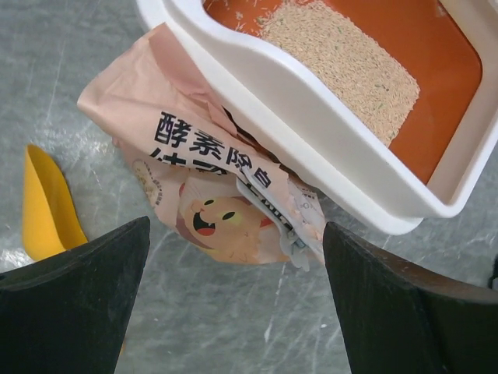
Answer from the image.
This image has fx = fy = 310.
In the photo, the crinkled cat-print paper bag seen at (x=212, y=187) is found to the left of the gripper.
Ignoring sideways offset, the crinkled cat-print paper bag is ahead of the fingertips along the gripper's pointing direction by 7.9 centimetres.
